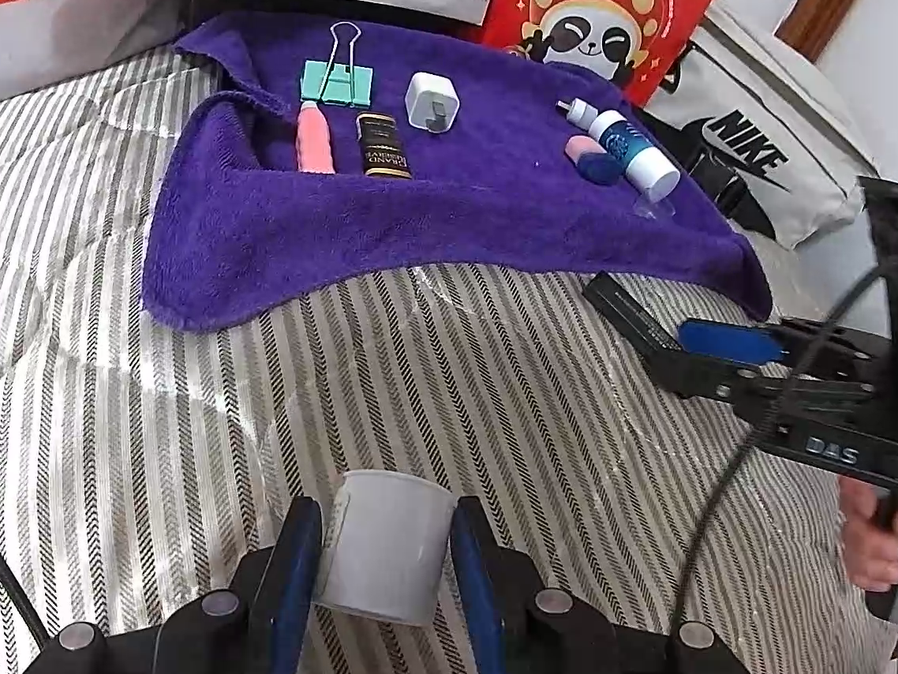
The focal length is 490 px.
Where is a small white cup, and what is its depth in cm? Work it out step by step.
Position in the image: (385, 546)
Opposite edges: (326, 534), (443, 557)
Span in the image = √((443 - 326)² + (557 - 534)²) = 119 px
True span ≈ 2.6 cm
Depth = focal length · true span / span in the image = 490 · 2.6 / 119 = 10.7 cm
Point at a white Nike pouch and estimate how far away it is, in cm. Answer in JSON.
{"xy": [740, 93], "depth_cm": 32.6}
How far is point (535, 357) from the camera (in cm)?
19.5
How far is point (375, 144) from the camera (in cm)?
22.1
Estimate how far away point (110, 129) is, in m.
0.21
